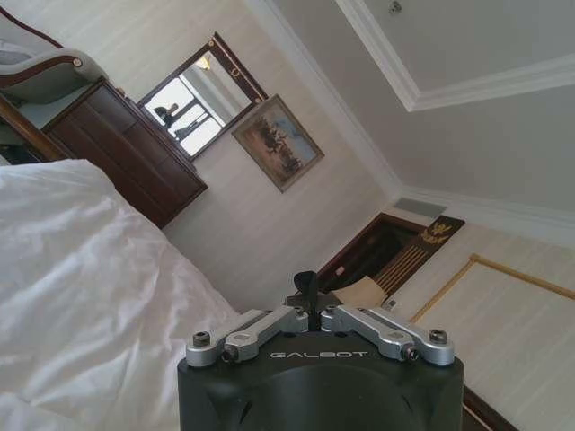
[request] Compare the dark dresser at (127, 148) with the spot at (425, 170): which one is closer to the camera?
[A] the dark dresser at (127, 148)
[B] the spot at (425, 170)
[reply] [A] the dark dresser at (127, 148)
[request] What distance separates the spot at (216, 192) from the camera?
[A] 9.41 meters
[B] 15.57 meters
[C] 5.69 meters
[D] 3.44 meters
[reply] [D] 3.44 meters
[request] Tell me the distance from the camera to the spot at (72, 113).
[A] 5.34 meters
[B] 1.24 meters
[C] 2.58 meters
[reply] [C] 2.58 meters
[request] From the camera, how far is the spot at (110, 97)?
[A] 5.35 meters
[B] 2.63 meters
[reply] [B] 2.63 meters
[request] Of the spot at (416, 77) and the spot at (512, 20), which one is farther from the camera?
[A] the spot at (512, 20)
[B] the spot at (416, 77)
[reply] [B] the spot at (416, 77)
